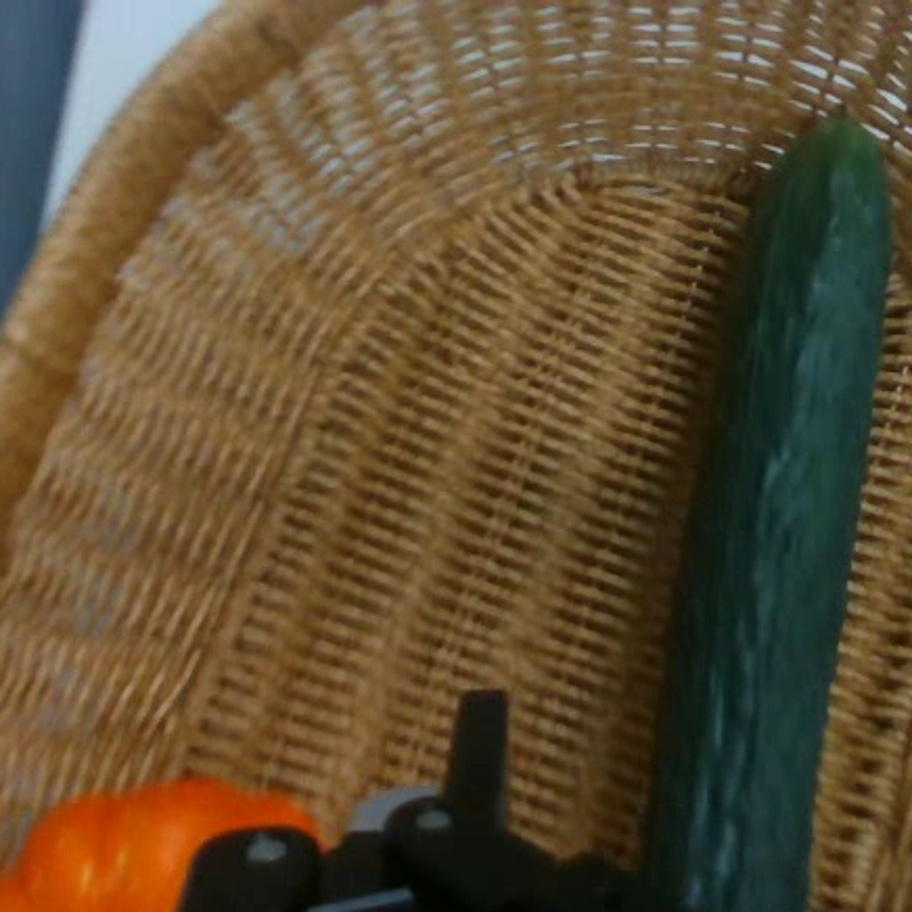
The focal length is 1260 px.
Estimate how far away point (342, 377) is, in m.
0.345
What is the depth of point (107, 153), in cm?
29.4
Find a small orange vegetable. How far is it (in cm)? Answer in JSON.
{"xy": [114, 890], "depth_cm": 26.1}
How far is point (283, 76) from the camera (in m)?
0.316
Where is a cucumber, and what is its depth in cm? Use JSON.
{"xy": [781, 544], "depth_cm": 27.5}
